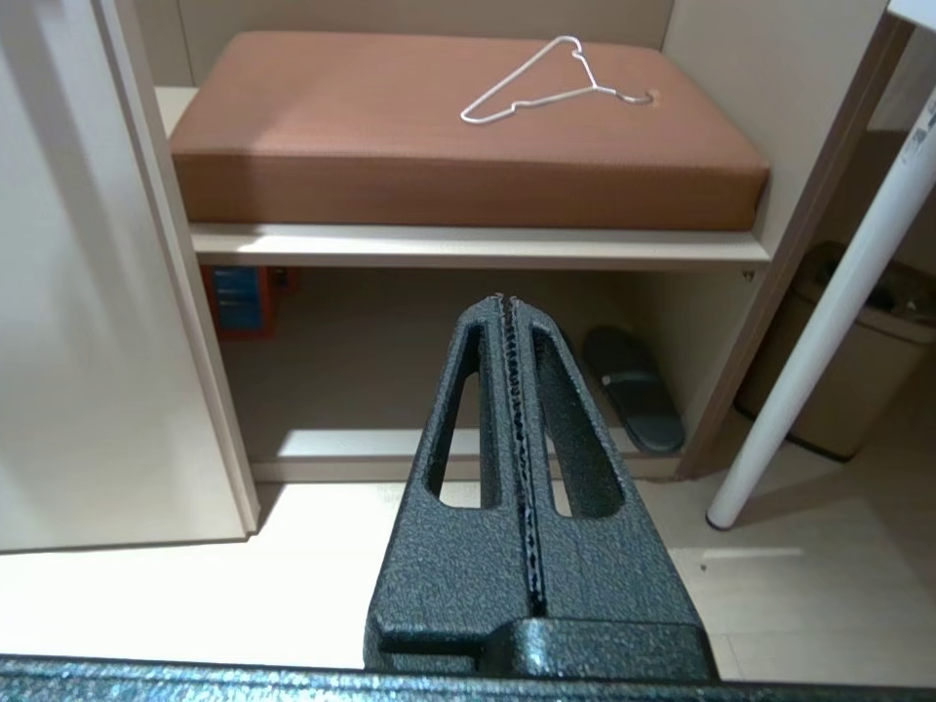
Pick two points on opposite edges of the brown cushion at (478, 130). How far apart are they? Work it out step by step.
Real size ≈ 68.2 cm
Endpoints: (178, 125), (741, 135)
Size in the image = √((741 − 178)² + (135 − 125)²) = 563 px
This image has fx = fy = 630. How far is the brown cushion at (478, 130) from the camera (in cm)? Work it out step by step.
Depth = focal length × real size ÷ size in the image = 630 × 68.2 ÷ 563 = 76.3 cm
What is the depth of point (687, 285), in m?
0.956
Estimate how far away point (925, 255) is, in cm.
141.6
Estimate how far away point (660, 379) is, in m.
1.045
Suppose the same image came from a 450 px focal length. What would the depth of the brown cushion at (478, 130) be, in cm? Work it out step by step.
Depth = focal length × real size ÷ size in the image = 450 × 68.2 ÷ 563 = 54.5 cm
